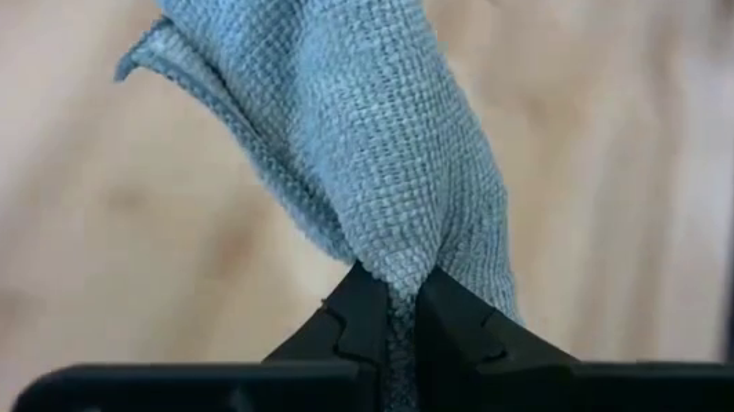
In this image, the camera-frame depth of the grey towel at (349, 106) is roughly 102 millimetres.
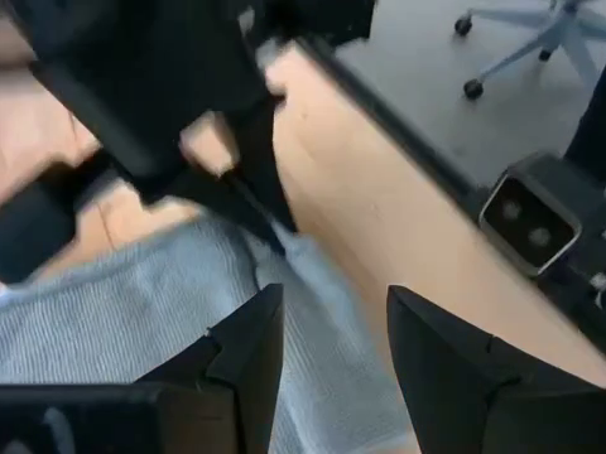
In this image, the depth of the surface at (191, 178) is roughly 179 millimetres.
